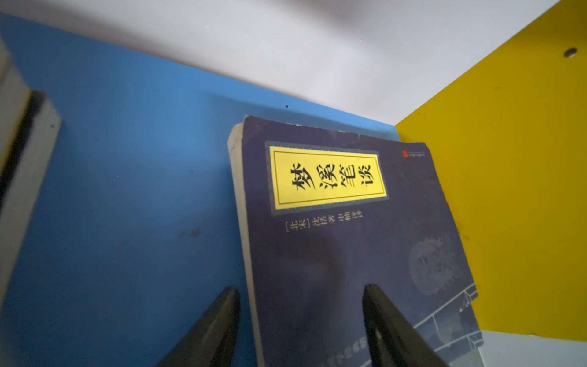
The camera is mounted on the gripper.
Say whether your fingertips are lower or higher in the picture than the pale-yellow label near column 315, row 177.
Lower.
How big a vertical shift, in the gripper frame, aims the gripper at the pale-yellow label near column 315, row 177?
Up: 35 millimetres.
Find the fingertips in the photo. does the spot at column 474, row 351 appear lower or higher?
Lower.
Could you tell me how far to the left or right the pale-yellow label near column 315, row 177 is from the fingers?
Right: 11 millimetres.
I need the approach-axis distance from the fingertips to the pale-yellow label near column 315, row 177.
Approx. 46 millimetres.
